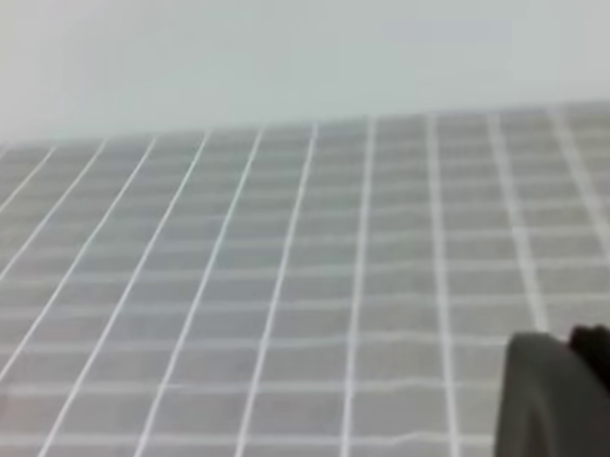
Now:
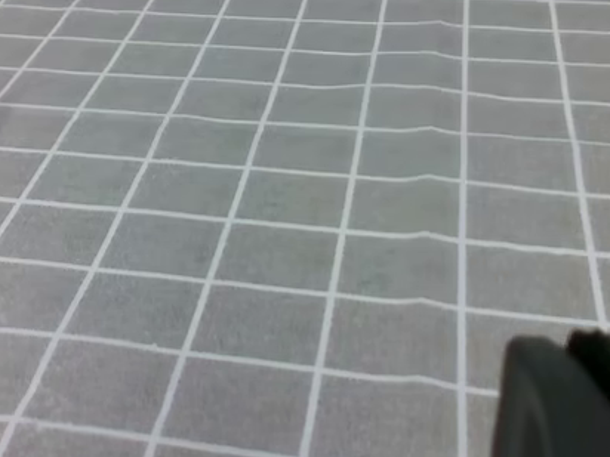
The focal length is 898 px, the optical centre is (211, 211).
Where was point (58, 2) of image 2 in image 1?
[52, 274]
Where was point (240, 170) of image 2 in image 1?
[234, 444]
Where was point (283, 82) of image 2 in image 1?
[271, 340]
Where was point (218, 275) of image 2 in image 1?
out of view
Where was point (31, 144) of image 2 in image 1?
[29, 430]
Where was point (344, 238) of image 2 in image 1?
out of view
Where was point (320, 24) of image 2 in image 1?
[301, 275]
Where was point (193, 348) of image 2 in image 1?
out of view
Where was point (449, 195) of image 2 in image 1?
[443, 454]
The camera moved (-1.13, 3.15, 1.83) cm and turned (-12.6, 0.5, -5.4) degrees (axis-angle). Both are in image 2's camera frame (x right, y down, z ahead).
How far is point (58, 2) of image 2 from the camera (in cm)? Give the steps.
Same point in image 1: (52, 274)
Lens distortion: small
Without the rotation = (52, 274) rotated by (12.6, -0.5, 5.4) degrees = (46, 60)
Disparity in y = 60 - 2 = 58 px
Pixels from centre = 60 - 211 = -151 px
Depth = (focal length * move down - pixels from centre * move ahead) / disparity = (898 * 3.15 - (-151) * 1.83) / 58 = (2828.7 - (-276.33)) / 58 = 3105.03 / 58 = 53.5 cm
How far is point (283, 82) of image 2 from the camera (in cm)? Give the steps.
Same point in image 1: (271, 340)
Lens distortion: small
Without the rotation = (271, 340) rotated by (12.6, -0.5, 5.4) degrees = (260, 146)
Disparity in y = 146 - 82 = 64 px
Pixels from centre = 146 - 211 = -65 px
Depth = (focal length * move down - pixels from centre * move ahead) / disparity = (898 * 3.15 - (-65) * 1.83) / 64 = (2828.7 - (-118.95)) / 64 = 2947.65 / 64 = 46.1 cm
